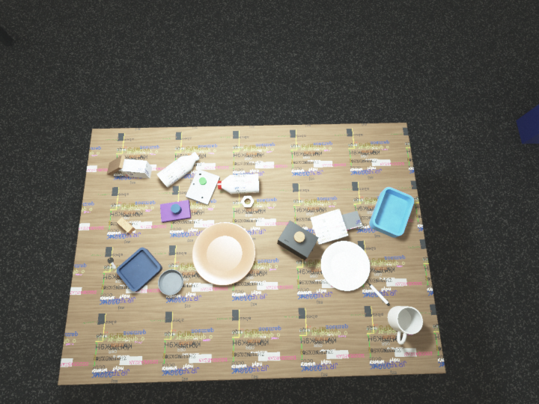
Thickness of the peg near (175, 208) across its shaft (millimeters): 32
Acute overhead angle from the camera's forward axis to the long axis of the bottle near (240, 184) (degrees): 85
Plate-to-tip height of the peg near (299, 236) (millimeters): 17
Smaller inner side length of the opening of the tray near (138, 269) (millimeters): 86
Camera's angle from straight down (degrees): 16
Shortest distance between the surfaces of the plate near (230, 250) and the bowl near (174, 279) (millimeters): 48
